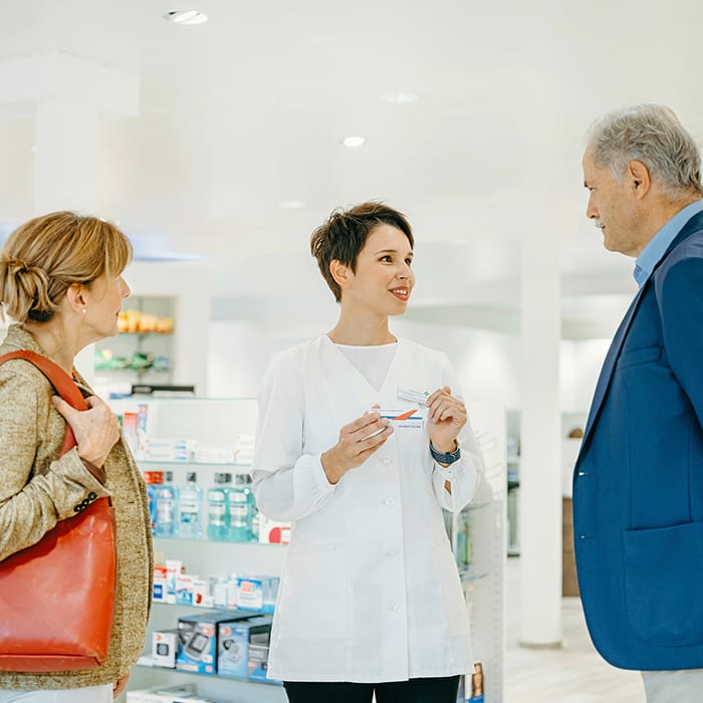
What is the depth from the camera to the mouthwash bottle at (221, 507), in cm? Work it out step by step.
Edges: (220, 472), (216, 541)
True size across the view ≈ 29.4 cm
Size in pixels = √((220 − 216)² + (541 − 472)²) = 69 px
Focal length ≈ 1050 px
Distance from the camera = focal length × true size ÷ size in pixels = 1050 × 29.4 ÷ 69 = 447.4 cm
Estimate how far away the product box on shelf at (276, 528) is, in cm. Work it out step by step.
Edges: (258, 529), (290, 529)
True size across the view ≈ 12.9 cm
Size in pixels = 290 − 258 = 32 px
Distance from the camera = focal length × true size ÷ size in pixels = 1050 × 12.9 ÷ 32 = 423.3 cm
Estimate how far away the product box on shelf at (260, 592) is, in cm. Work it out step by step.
Edges: (237, 594), (277, 594)
True size across the view ≈ 16.9 cm
Size in pixels = 277 − 237 = 40 px
Distance from the camera = focal length × true size ÷ size in pixels = 1050 × 16.9 ÷ 40 = 443.6 cm
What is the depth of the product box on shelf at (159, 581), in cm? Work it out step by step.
Edges: (160, 565), (159, 601)
True size across the view ≈ 16.1 cm
Size in pixels = √((160 − 159)² + (601 − 565)²) = 36 px
Distance from the camera = focal length × true size ÷ size in pixels = 1050 × 16.1 ÷ 36 = 469.6 cm
